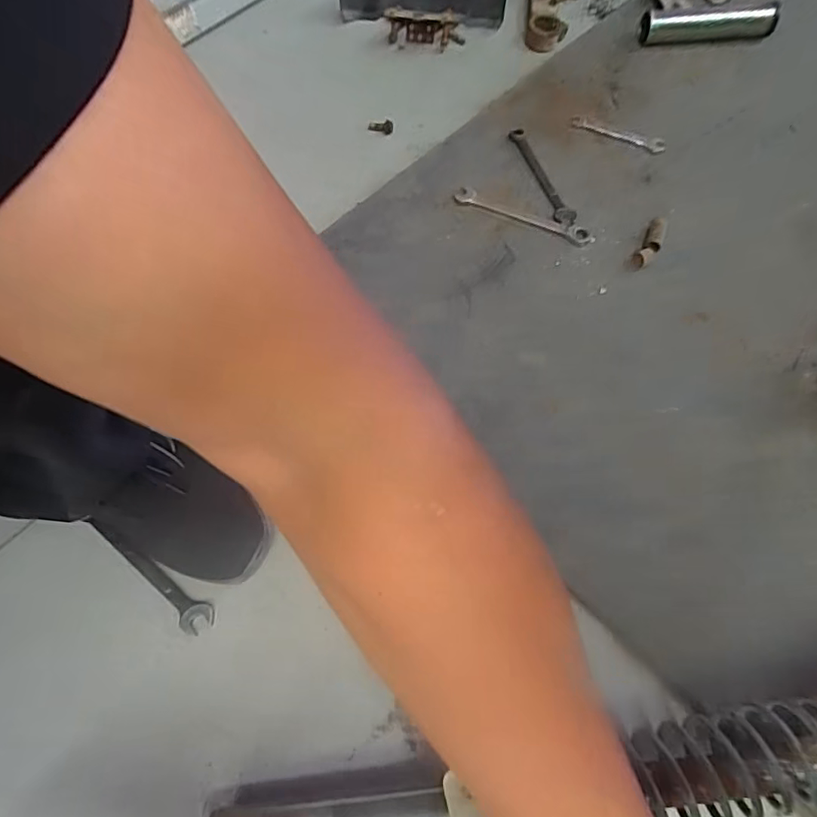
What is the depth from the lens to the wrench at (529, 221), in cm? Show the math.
Edge pixels: (454, 193), (593, 241)
Actual size parallel to the image plane ~ 17.4 cm
Size in pixels = sqrt((593 - 454)**2 + (241 - 193)**2) = 147 px
Focal length ~ 540 px
Depth = focal length * actual size / size in pixels = 540 * 17.4 / 147 = 63.9 cm
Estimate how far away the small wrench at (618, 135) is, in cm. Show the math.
Edge pixels: (570, 124), (665, 150)
Actual size parallel to the image plane ~ 12.6 cm
Size in pixels = sqrt((665 - 570)**2 + (150 - 124)**2) = 98 px
Depth = focal length * actual size / size in pixels = 540 * 12.6 / 98 = 69.4 cm
